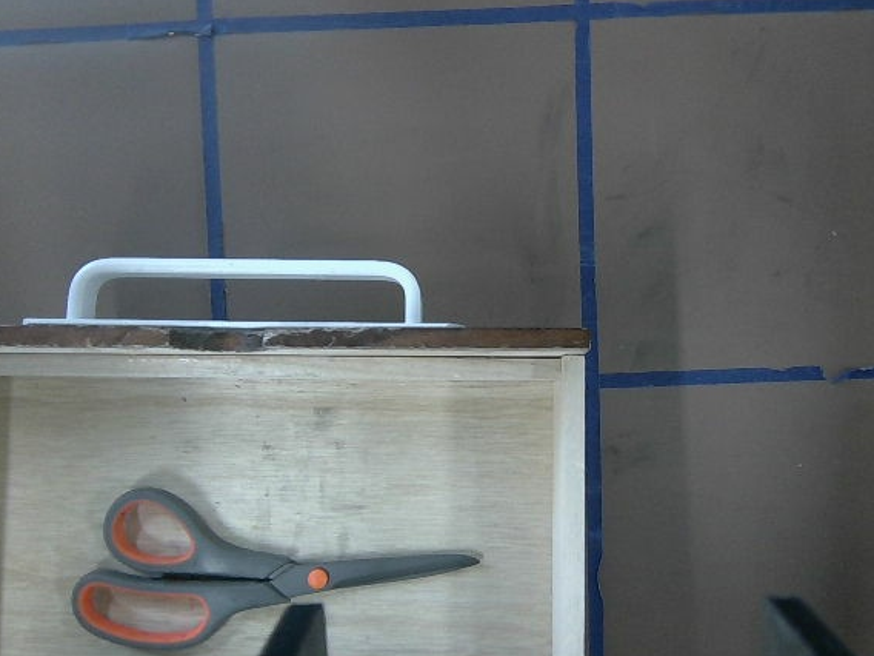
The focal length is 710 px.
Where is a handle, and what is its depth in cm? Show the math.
Position in the image: (128, 610)
Edge pixels: (175, 649), (180, 583)
Size in the image = √((180 − 175)² + (649 − 583)²) = 66 px
True size ≈ 3.3 cm
Depth = focal length × true size / size in the image = 710 × 3.3 / 66 = 35.5 cm
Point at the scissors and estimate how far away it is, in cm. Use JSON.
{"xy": [202, 579], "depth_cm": 35.9}
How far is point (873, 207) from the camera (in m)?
0.47
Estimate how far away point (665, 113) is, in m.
0.46
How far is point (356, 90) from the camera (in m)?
0.46
